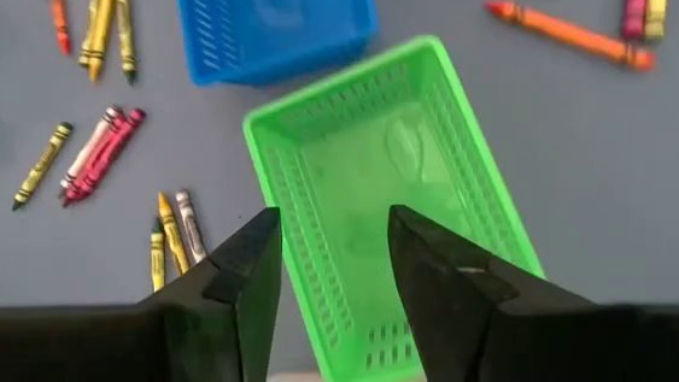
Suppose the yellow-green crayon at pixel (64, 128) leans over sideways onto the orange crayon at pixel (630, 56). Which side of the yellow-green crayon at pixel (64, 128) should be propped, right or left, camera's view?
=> Right
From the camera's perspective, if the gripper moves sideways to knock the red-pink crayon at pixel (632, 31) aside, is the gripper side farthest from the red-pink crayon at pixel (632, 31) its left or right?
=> Left
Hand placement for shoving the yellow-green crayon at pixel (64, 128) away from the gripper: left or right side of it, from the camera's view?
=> Right
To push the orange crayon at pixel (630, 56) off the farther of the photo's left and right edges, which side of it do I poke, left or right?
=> Right
